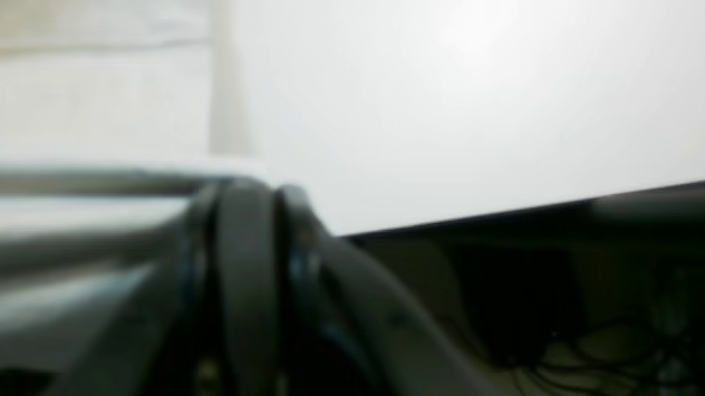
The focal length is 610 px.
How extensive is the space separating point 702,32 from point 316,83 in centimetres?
15.6

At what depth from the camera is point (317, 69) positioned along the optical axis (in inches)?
8.79

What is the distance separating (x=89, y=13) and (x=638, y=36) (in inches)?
7.99

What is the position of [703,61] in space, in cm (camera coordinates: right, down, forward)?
(13.5, -5.1, 26.7)

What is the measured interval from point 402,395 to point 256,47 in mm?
171

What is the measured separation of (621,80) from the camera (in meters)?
0.257

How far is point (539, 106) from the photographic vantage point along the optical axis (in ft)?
0.807

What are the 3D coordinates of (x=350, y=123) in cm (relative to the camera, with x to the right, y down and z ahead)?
(-0.2, -2.6, 22.5)

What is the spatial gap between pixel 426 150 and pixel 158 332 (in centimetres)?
16.6

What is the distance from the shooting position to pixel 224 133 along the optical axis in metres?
0.213

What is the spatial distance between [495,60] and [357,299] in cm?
17.4

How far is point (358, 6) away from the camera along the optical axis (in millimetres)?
229

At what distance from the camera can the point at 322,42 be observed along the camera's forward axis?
0.737 ft

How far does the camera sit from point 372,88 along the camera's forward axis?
0.228 metres

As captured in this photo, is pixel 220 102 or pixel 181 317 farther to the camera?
pixel 220 102

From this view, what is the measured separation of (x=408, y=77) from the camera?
233mm

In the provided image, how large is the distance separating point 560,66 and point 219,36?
0.420 ft

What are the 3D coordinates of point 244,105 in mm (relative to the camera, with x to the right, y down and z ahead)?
(-38, -32, 215)

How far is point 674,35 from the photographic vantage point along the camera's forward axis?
26.4 centimetres

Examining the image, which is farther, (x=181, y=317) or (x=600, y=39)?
(x=600, y=39)
